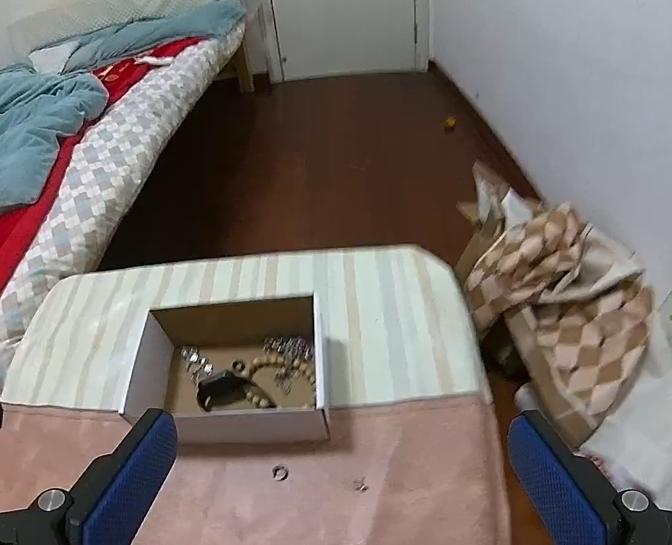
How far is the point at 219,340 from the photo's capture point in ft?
1.398

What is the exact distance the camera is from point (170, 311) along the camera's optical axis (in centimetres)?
39.0

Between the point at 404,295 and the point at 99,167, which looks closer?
the point at 404,295

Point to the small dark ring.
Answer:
(282, 471)

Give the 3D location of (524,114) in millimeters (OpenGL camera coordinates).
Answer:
(628, 541, -1201)

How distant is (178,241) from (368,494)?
3.771ft

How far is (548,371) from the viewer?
633mm

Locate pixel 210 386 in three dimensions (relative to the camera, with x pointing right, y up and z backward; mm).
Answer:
(-121, -108, -368)

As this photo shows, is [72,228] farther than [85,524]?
Yes

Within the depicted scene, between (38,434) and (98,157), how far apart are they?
2.041ft

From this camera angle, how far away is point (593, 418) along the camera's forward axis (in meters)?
0.570

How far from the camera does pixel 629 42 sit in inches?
22.95

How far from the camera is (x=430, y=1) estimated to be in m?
1.899

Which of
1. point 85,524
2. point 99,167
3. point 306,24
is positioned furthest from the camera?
point 306,24

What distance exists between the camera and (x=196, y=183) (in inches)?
59.74

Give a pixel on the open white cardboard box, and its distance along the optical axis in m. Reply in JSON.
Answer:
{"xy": [252, 427], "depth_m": 0.323}

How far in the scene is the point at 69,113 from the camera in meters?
0.778

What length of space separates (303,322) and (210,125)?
1785 mm

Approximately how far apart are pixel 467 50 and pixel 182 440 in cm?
185.7
